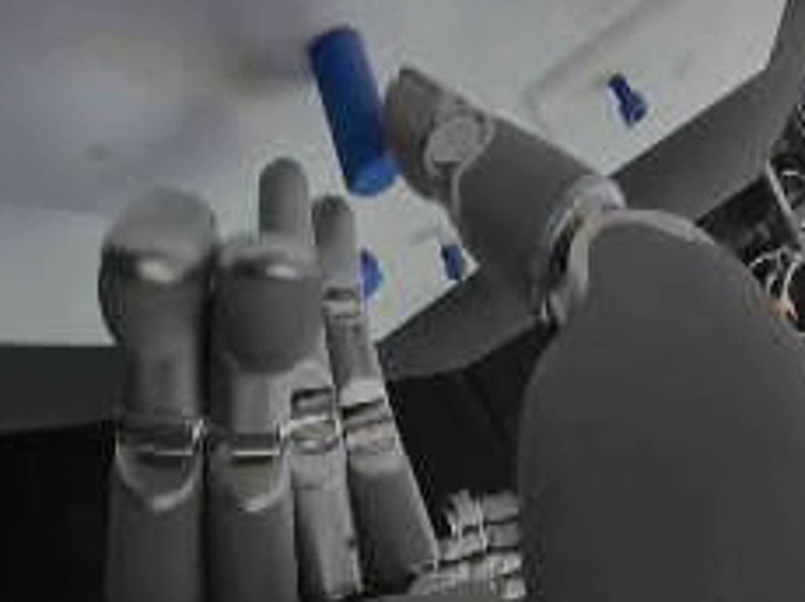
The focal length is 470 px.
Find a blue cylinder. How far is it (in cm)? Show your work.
Location: (341, 71)
Edges: (331, 34), (378, 191)
Size in the image = sqrt((378 - 331)^2 + (191 - 34)^2) = 164 px
Real size ≈ 4.1 cm
Distance = focal length * real size / size in the image = 470 * 4.1 / 164 = 11.7 cm
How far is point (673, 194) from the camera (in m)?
0.478
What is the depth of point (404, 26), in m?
0.148
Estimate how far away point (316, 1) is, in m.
0.125
